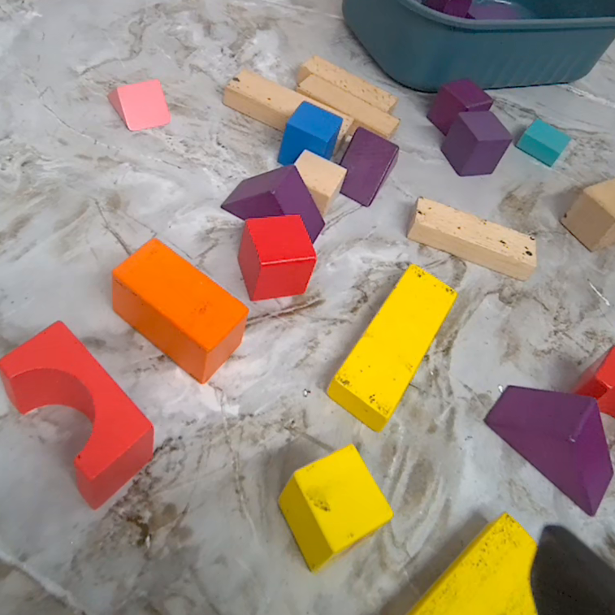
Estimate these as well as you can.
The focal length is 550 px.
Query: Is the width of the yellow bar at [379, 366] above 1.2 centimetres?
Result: yep
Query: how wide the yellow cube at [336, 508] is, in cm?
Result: 3.5
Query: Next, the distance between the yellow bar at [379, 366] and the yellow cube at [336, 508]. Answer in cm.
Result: 7.1
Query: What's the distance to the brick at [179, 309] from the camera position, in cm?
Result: 23.0
